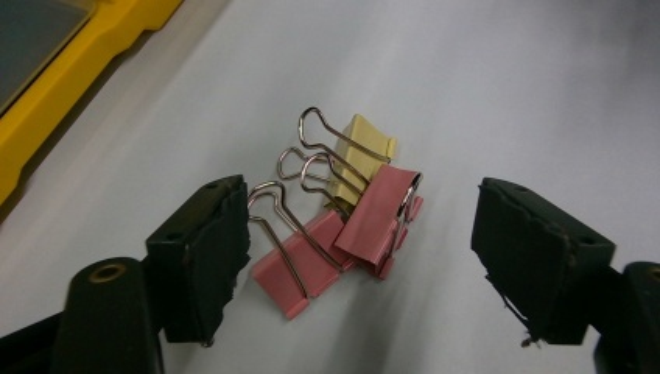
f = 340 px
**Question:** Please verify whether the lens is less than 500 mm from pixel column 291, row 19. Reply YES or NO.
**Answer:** YES

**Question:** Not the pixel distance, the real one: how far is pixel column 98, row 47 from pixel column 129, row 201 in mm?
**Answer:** 86 mm

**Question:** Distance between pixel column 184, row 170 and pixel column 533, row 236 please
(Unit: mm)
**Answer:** 154 mm

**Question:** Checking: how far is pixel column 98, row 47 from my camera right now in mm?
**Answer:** 178 mm

